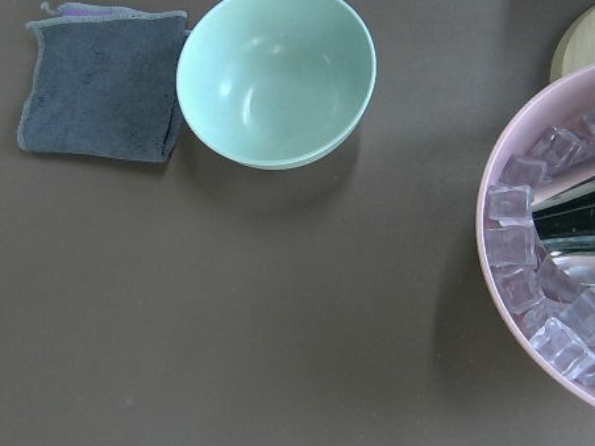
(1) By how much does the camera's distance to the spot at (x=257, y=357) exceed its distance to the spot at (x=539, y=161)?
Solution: 2.2 inches
